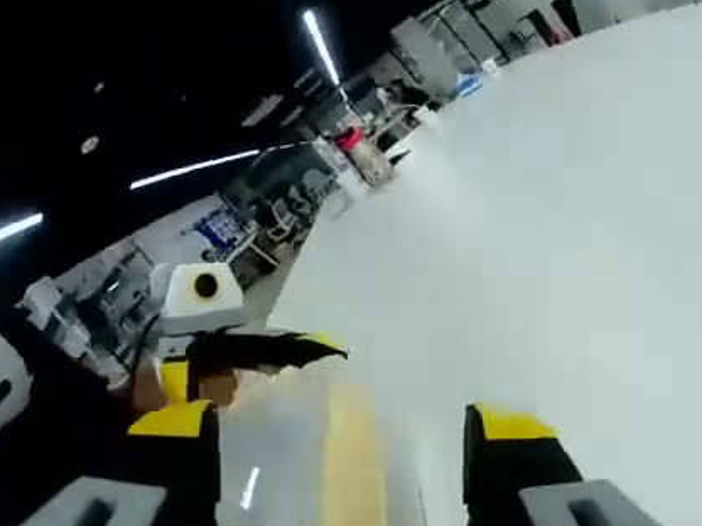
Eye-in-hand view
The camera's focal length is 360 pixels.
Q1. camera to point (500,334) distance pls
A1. 23.5 centimetres

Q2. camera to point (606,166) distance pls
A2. 28.1 centimetres

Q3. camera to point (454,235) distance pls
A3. 42.2 centimetres

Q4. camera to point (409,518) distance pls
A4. 15.7 centimetres

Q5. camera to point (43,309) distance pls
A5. 262.0 centimetres

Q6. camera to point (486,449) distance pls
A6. 7.9 centimetres

